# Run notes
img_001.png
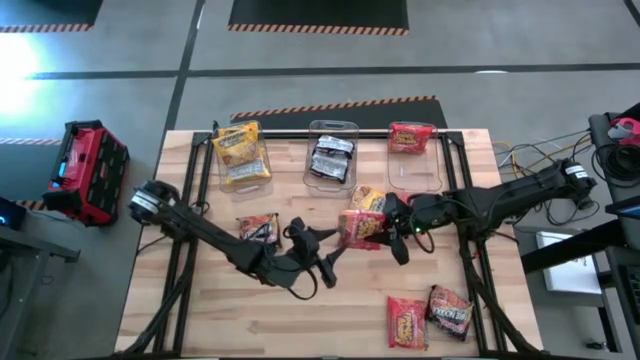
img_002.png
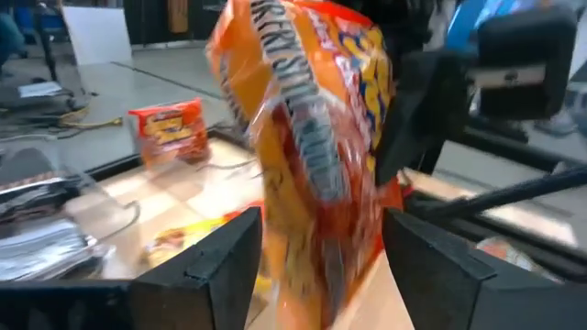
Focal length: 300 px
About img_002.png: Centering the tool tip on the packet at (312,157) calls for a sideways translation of 5 millimeters left.
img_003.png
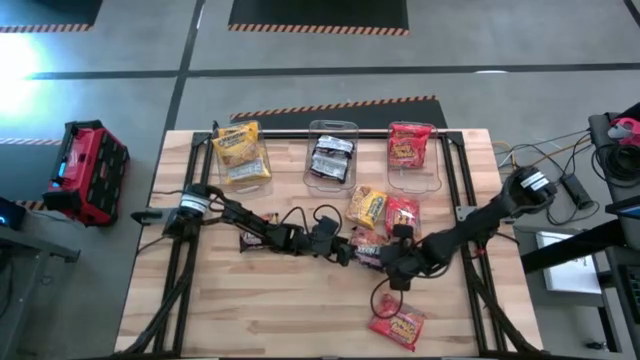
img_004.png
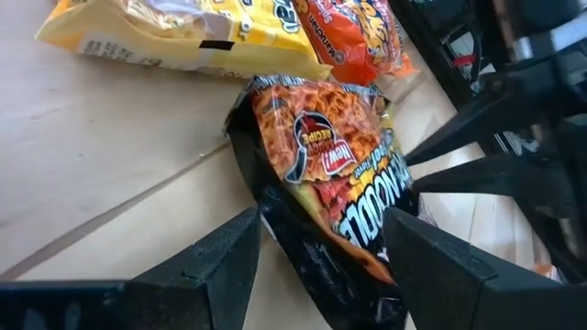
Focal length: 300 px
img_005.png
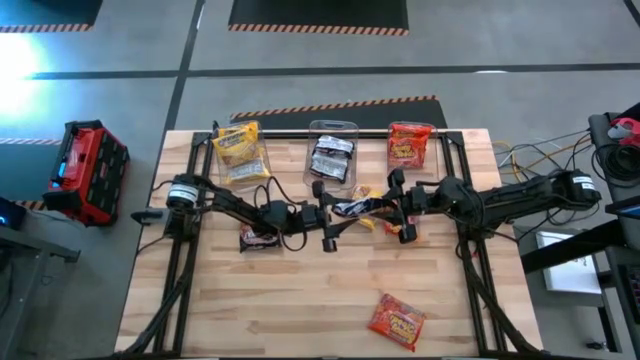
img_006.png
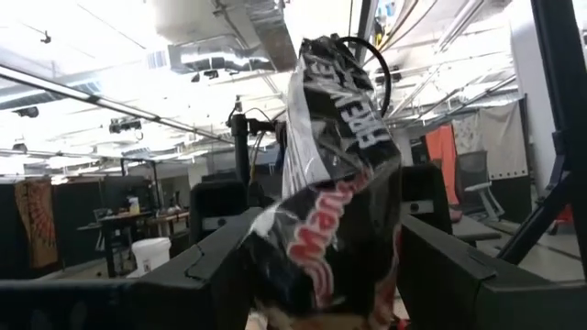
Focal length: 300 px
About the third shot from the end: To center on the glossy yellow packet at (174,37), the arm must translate left.
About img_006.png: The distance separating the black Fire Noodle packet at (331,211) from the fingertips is 38 millimeters.
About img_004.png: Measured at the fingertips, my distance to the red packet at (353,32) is 131 millimeters.
